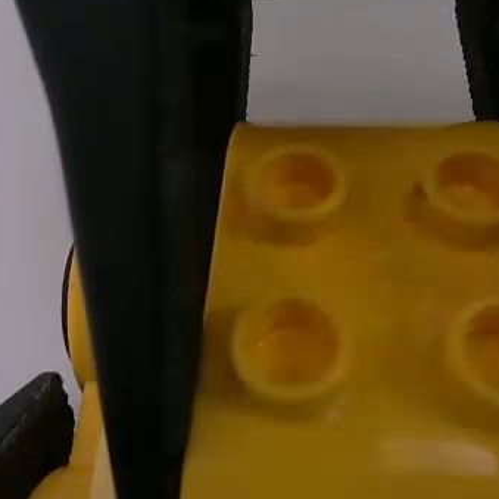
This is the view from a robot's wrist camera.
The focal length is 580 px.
Query: the depth at the yellow studded block located at (x=387, y=429)?
Result: approx. 47 millimetres
Query: Which way is the yellow studded block located at (x=387, y=429), left or right of the gripper jaws?
Result: right
